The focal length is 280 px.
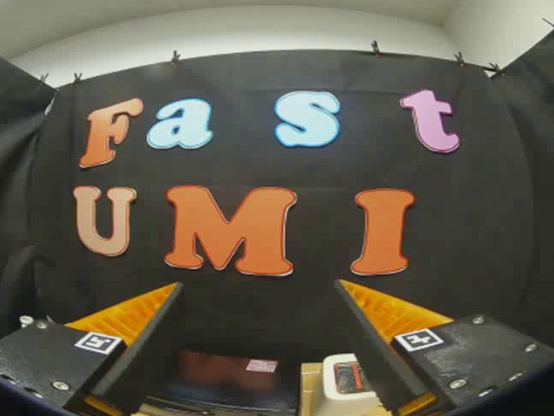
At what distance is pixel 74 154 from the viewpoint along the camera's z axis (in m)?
0.941

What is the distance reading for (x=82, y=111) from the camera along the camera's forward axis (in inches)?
38.14

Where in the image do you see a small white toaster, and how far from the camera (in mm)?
(343, 388), 465 mm

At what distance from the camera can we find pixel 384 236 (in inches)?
31.69

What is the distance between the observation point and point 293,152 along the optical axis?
860mm

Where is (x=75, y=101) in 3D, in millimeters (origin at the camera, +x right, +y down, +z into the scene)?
(-958, -569, 984)

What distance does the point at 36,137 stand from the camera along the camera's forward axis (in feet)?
3.170

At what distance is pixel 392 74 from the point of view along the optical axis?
35.25 inches

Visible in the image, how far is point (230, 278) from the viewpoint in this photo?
0.812 meters

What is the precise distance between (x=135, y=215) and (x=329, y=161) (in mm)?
674

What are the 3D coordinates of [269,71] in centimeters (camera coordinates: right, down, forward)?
(-2.2, -58.0, 92.4)

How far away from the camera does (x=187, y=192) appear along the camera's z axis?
0.857 meters

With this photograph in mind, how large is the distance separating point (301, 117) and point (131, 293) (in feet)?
2.965

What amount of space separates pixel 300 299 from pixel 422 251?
41.5 cm

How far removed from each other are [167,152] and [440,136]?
3.178 ft

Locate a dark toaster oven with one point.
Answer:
(228, 394)
